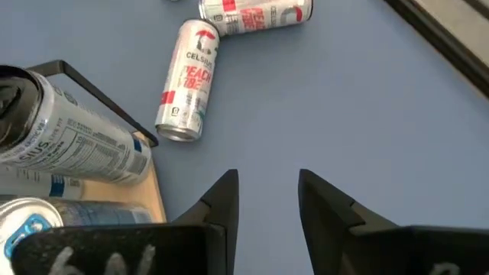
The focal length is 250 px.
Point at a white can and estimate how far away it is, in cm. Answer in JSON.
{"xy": [240, 16], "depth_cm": 33.5}
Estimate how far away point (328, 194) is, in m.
0.079
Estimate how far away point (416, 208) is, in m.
0.300
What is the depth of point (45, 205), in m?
0.141
